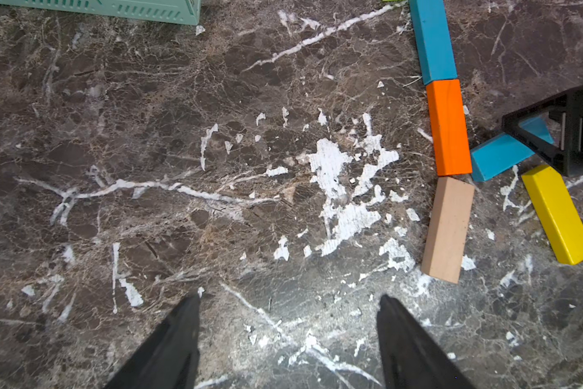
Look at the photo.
- Kindly provide the distance between the orange block at (447,117) and the teal body block at (433,42). Measure in m. Return JSON.
- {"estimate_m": 0.073}
- Longest visible extent of the orange block at (447,117)? Measure in m. Return JSON.
- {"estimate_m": 0.088}
- How far back from the lens is the orange block at (447,117)? Measure in m. Return JSON.
- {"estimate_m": 0.278}
